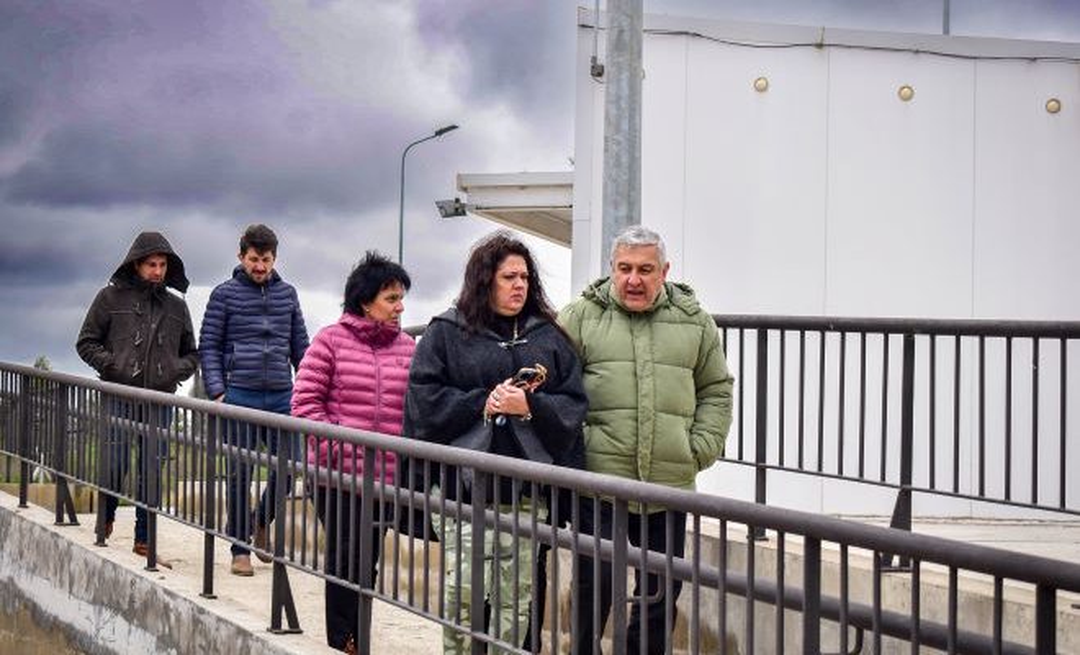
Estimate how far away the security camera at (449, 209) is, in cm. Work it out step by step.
Edges: (437, 210), (466, 205)
Actual size ≈ 32.6 cm
Size in pixels = √((466 - 437)² + (210 - 205)²) = 29 px
Focal length ≈ 1800 px
Depth = focal length × actual size / size in pixels = 1800 × 32.6 / 29 = 2023.4 cm
